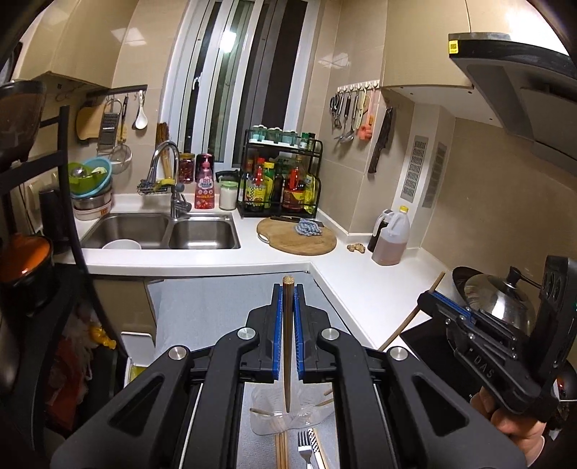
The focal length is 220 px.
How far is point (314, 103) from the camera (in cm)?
108.0
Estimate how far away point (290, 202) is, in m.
1.126
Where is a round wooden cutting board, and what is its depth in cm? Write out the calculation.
Pixel: (281, 235)
Opposite edges: (257, 232), (336, 245)
Size in pixels = sqrt((336 - 257)**2 + (245 - 232)**2) = 80 px
Real size ~ 33.2 cm
Depth = focal length * real size / size in pixels = 220 * 33.2 / 80 = 91.3 cm
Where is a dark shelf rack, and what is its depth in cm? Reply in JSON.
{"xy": [247, 209], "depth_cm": 107.6}
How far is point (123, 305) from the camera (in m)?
0.613
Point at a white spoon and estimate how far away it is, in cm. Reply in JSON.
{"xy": [141, 122], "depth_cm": 81.0}
